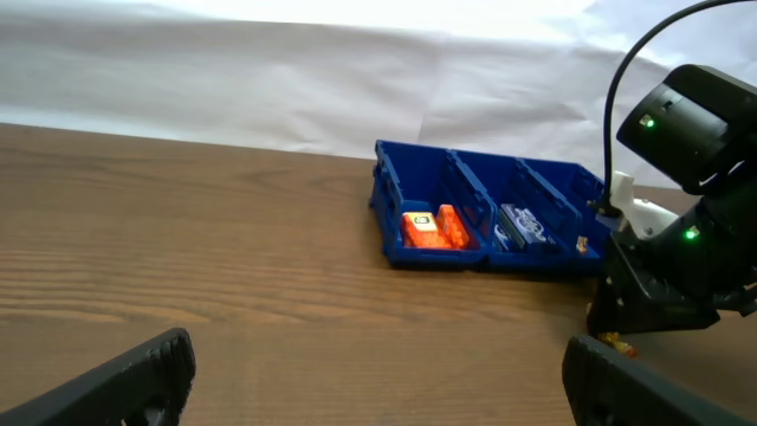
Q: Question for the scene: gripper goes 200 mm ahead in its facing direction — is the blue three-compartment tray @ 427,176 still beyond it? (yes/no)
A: yes
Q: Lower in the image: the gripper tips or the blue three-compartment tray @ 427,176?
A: the gripper tips
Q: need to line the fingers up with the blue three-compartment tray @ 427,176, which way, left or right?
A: right
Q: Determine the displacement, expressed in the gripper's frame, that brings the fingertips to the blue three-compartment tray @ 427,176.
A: 49 mm to the right, 112 mm down, 415 mm forward
